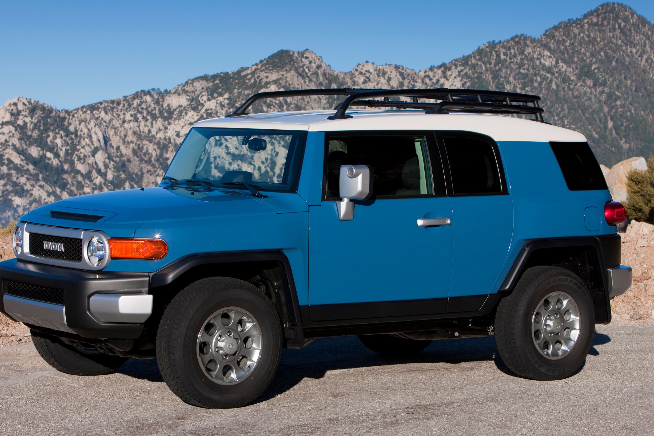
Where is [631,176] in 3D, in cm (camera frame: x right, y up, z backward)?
(1821, 248, -4962)

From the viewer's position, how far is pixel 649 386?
6852 millimetres

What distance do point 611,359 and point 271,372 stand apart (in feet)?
12.2

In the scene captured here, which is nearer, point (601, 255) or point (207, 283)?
point (207, 283)

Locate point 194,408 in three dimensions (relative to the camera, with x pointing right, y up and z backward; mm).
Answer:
(-968, -1388, -6003)

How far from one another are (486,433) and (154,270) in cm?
246

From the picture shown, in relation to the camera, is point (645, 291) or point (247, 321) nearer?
point (247, 321)

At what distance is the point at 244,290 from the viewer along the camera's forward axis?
19.2 feet

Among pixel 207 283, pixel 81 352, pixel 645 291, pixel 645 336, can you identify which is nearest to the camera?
pixel 207 283

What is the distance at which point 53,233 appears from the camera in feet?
19.2

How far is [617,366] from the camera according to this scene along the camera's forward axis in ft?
25.1

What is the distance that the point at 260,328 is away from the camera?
19.5 feet

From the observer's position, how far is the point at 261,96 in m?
7.80

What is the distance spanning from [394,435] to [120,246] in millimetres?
2211

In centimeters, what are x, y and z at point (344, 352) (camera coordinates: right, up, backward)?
(17, -137, -841)

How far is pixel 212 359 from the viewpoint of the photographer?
5.82 meters

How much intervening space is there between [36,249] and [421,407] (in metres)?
3.07

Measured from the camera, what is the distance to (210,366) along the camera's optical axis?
5817mm

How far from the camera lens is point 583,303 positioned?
724 centimetres

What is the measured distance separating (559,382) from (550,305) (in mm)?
659

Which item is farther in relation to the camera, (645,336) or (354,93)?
(645,336)

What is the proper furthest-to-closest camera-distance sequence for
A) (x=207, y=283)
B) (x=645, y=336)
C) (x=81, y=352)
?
(x=645, y=336) > (x=81, y=352) > (x=207, y=283)

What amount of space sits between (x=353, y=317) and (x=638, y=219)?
44.2 m
